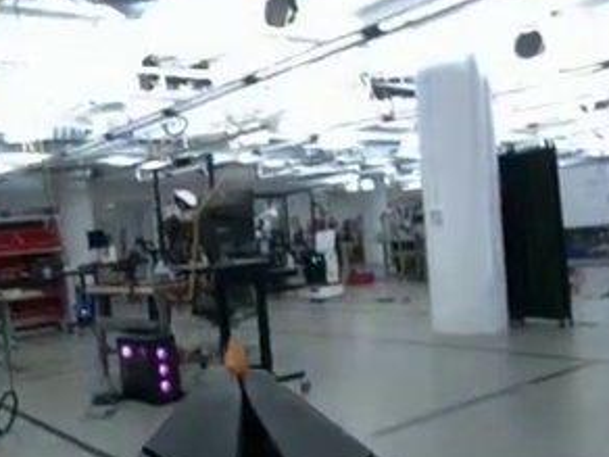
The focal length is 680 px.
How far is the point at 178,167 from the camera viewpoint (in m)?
5.776

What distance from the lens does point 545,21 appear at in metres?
6.078

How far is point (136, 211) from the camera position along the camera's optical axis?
19.342 feet

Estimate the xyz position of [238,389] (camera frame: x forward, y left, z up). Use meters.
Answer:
(0.095, 0.009, -0.023)

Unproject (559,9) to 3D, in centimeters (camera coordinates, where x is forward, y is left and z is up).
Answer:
(596.4, -197.0, 171.8)

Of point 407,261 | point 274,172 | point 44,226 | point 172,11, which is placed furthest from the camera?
point 407,261

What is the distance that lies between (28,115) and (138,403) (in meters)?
2.521

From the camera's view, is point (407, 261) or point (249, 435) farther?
point (407, 261)

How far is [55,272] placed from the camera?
18.085 ft

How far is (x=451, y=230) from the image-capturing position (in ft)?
19.473

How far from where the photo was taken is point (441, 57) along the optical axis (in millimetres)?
6250

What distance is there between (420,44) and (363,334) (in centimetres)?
251.2

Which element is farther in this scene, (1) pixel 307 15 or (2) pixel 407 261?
(2) pixel 407 261

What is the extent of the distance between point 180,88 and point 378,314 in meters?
2.916

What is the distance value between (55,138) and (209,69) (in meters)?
1.447

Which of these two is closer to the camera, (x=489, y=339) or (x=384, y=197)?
(x=489, y=339)

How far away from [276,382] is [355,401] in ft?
14.003

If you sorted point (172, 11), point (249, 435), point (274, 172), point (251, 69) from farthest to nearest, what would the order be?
point (274, 172) > point (251, 69) > point (172, 11) > point (249, 435)

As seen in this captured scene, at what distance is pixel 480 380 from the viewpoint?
463.2cm

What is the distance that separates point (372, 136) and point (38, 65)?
3056 mm

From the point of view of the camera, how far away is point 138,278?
17.406ft

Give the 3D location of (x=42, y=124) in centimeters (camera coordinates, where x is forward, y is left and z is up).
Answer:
(537.2, 214.7, 86.8)

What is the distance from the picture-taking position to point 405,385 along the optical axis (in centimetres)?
457.3
